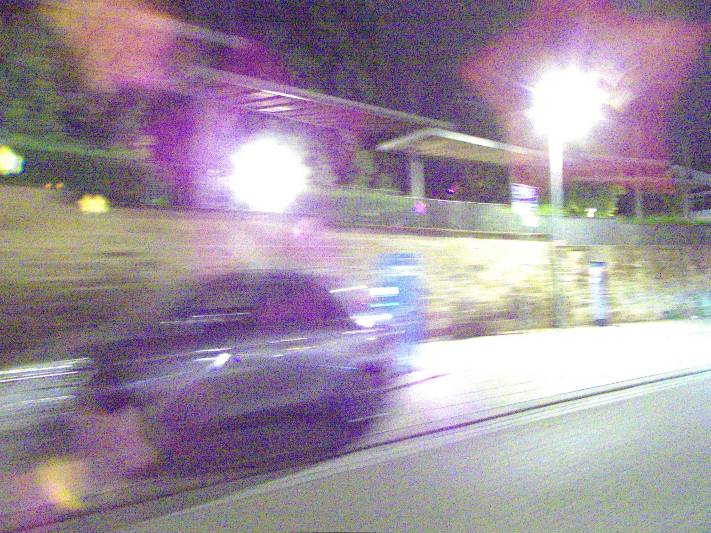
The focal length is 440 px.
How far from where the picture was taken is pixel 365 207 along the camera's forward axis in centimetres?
1041

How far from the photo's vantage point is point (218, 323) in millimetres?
3600

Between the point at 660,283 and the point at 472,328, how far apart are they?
9601 mm

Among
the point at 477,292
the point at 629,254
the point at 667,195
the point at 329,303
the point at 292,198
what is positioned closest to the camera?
the point at 329,303

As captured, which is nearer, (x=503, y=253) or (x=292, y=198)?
(x=292, y=198)

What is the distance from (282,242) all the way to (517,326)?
7.16 metres

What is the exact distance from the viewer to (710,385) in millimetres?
6370

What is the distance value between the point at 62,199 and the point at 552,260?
1193 centimetres

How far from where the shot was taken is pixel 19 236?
19.1 ft

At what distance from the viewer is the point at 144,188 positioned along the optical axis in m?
8.07

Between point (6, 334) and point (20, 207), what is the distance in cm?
165

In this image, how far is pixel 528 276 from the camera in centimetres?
1236

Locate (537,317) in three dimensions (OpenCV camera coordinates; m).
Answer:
(5.10, 1.38, 12.47)

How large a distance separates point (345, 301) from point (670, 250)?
56.0ft

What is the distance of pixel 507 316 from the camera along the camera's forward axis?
11797mm

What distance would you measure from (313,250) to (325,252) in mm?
284

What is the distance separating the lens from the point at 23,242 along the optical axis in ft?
19.0

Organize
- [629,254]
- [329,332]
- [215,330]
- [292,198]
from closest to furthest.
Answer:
[215,330] < [329,332] < [292,198] < [629,254]

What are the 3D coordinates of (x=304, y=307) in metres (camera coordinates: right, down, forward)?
(-0.47, 0.36, 4.00)

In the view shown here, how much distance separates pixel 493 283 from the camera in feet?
38.0

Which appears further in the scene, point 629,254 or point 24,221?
point 629,254

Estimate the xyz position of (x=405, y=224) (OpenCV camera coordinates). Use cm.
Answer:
(127, -104, 1127)
